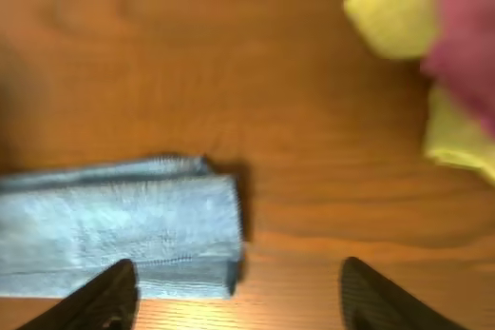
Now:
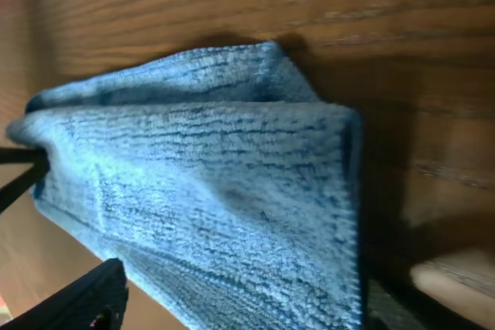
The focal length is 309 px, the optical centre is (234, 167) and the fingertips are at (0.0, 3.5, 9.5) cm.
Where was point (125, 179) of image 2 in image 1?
[108, 226]
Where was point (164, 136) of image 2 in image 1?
[159, 193]
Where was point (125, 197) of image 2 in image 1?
[103, 239]
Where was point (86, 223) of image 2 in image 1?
[51, 271]
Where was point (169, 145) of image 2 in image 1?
[161, 196]
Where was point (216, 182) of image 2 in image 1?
[181, 209]
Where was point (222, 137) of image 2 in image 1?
[191, 188]
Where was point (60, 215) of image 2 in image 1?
[3, 279]
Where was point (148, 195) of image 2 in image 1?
[126, 232]
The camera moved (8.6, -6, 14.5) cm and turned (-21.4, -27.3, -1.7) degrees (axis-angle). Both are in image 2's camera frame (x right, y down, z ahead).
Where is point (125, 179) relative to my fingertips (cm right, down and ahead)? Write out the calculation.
Same point in image 1: (108, 226)
Lens distortion: small
Without the rotation = (108, 226) rotated by (21.4, 27.3, 1.7) degrees = (263, 106)
Disparity in x = 263 - 125 = 138 px
Pixels from centre = 263 - 234 = 29 px
Depth = (focal length * move right - pixels from centre * move ahead) / disparity = (309 * 8.6 - 29 * 14.5) / 138 = (2657.4 - 420.5) / 138 = 2236.9 / 138 = 16.2 cm
Right of the camera = (x - centre x) * depth / focal length = (125 - 234) * 16.2 / 309 = -5.7 cm
Down from the camera = (y - centre y) * depth / focal length = (179 - 167) * 16.2 / 309 = 0.6 cm
From the fingertips = (right, down, depth) - fingertips = (-5.7, 0.6, 16.2) - (0.0, 3.5, 9.5) = (-5.7, -2.9, 6.7) cm
If I closed now, would that point be between the fingertips? no
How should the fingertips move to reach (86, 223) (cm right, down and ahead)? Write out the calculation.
Same point in image 1: (51, 271)
Lens distortion: small
Without the rotation = (51, 271) rotated by (21.4, 27.3, 1.7) degrees = (220, 142)
Disparity in x = 220 - 86 = 134 px
Pixels from centre = 220 - 234 = -14 px
Depth = (focal length * move right - pixels from centre * move ahead) / disparity = (309 * 8.6 - (-14) * 14.5) / 134 = (2657.4 - (-203)) / 134 = 2860.4 / 134 = 21.3 cm
Right of the camera = (x - centre x) * depth / focal length = (86 - 234) * 21.3 / 309 = -10.2 cm
Down from the camera = (y - centre y) * depth / focal length = (223 - 167) * 21.3 / 309 = 3.9 cm
From the fingertips = (right, down, depth) - fingertips = (-10.2, 3.9, 21.3) - (0.0, 3.5, 9.5) = (-10.2, 0.4, 11.8) cm
If I closed now, would that point be between the fingertips? no
